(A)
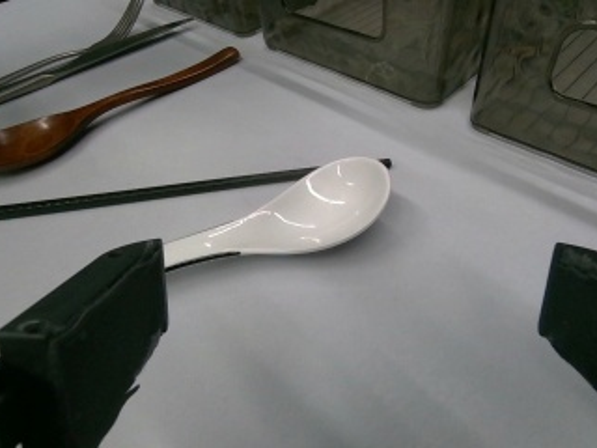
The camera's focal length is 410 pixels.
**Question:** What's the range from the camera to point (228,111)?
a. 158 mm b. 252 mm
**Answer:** b

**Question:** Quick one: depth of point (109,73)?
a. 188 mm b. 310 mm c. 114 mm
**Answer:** b

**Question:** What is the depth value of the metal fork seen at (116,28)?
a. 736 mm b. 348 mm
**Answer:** b

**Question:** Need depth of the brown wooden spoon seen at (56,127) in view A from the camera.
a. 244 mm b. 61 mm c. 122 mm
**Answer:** a

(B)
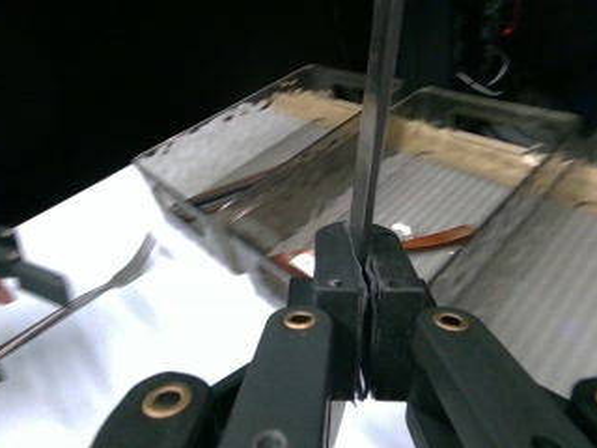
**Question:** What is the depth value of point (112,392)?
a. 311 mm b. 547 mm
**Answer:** a

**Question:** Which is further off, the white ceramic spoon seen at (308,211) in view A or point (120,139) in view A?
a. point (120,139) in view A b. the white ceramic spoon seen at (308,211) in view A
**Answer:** a

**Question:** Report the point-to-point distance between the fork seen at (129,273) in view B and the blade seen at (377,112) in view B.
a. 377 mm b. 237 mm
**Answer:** a

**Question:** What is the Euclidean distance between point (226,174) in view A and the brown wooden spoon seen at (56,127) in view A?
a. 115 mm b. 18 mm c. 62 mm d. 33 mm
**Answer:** a

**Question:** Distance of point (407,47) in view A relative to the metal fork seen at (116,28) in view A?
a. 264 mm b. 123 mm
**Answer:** a

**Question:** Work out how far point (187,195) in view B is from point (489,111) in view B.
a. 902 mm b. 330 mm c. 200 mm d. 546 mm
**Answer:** b

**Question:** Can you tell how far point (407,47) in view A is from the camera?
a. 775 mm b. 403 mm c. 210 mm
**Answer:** c

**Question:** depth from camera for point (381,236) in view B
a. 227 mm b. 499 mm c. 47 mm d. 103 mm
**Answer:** d

